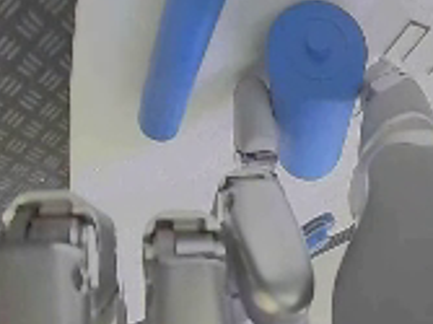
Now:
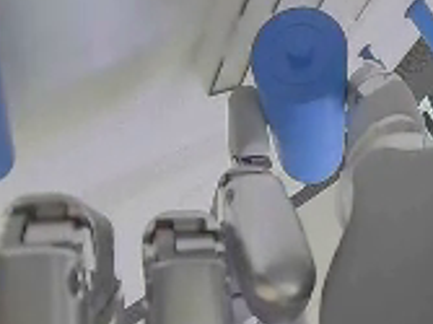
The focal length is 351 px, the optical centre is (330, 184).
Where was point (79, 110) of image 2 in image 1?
[222, 103]
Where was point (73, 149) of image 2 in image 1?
[202, 138]
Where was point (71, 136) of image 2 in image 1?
[205, 125]
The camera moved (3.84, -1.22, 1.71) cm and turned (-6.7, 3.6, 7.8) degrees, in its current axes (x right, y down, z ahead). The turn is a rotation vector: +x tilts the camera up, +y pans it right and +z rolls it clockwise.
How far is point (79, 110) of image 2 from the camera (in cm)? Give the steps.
Same point in image 1: (222, 103)
Lens distortion: too large to triangulate
Estimated depth ≈ 11.0 cm
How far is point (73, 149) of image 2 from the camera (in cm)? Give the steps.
Same point in image 1: (202, 138)
Lens distortion: too large to triangulate
Estimated depth ≈ 12.1 cm
